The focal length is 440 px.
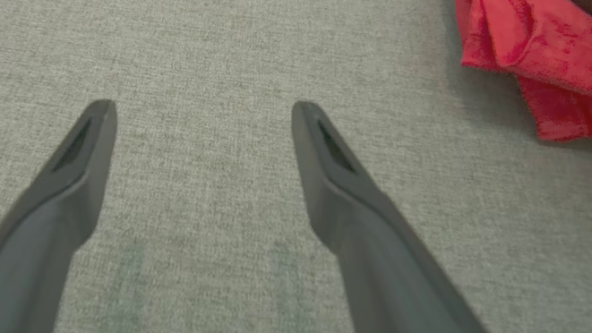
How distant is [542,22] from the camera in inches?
7.08

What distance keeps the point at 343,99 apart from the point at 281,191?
2.07 inches

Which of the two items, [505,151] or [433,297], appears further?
[505,151]

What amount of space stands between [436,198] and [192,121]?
0.306ft

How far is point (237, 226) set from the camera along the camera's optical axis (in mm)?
152

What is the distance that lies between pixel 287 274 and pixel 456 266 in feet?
0.184

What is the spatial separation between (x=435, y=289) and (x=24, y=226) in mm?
62

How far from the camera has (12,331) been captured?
5.6cm

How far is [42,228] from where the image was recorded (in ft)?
0.215

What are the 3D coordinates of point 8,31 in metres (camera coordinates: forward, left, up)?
(0.169, 0.128, 0.059)

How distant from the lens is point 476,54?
19.0 cm

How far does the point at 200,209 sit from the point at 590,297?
0.130 metres

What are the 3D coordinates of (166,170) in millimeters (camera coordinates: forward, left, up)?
(155, 46, -2)

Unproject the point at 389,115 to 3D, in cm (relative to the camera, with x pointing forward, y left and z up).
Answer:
(19.1, -3.7, 2.2)

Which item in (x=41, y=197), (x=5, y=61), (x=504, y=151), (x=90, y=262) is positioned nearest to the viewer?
(x=41, y=197)

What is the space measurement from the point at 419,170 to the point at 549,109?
6.2cm

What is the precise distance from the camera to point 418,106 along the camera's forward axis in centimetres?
19.7

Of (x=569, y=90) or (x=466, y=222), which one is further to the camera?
(x=569, y=90)

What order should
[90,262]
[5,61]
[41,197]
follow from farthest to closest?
[5,61]
[90,262]
[41,197]

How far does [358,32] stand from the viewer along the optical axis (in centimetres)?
21.6

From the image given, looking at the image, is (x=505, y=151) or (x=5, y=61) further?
(x=505, y=151)

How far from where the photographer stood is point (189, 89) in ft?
0.575

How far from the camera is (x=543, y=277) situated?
171 millimetres
